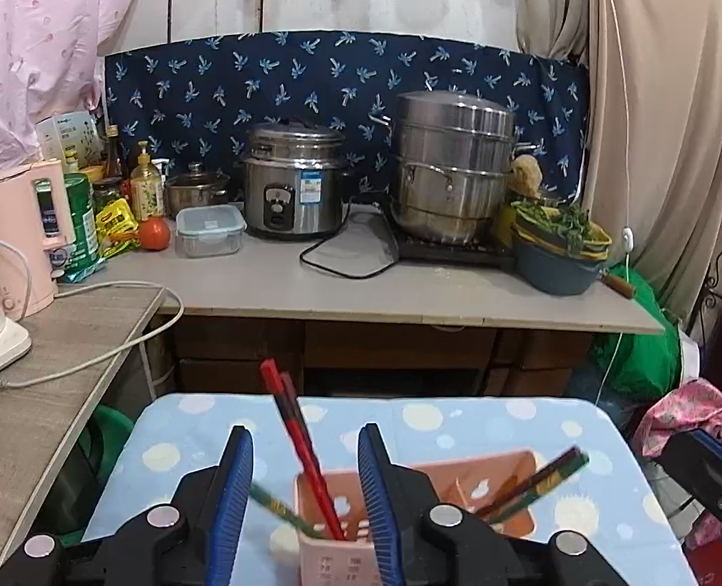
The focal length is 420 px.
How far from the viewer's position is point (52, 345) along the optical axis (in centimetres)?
48.2

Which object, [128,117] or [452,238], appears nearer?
[452,238]

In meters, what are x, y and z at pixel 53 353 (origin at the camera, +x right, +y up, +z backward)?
(-0.423, -0.078, -0.470)

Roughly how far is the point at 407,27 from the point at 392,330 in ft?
3.03

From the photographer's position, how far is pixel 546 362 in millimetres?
945

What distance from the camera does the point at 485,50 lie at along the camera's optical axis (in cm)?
104.1

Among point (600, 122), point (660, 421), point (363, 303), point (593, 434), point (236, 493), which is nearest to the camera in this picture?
point (236, 493)

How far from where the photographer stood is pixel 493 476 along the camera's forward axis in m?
0.31

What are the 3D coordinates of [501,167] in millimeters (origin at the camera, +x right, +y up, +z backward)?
(311, 275, -862)

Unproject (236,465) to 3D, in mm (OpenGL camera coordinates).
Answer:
(-30, -43, -96)

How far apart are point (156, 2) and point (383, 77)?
0.74 m

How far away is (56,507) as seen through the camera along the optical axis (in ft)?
1.50

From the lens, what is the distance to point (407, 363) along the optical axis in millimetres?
888

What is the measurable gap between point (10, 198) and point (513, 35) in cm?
140.8

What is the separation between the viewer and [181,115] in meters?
1.07

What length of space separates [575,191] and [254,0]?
109.5 cm

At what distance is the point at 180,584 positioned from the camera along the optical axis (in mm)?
56

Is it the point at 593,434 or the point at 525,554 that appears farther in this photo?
the point at 593,434

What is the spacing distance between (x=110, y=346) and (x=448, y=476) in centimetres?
46.6

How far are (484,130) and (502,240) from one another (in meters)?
0.27

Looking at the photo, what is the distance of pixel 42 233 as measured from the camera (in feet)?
1.83

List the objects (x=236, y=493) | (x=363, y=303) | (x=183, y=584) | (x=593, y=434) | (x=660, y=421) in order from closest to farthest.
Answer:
(x=183, y=584), (x=236, y=493), (x=593, y=434), (x=363, y=303), (x=660, y=421)

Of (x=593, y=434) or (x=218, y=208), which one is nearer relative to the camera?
(x=593, y=434)
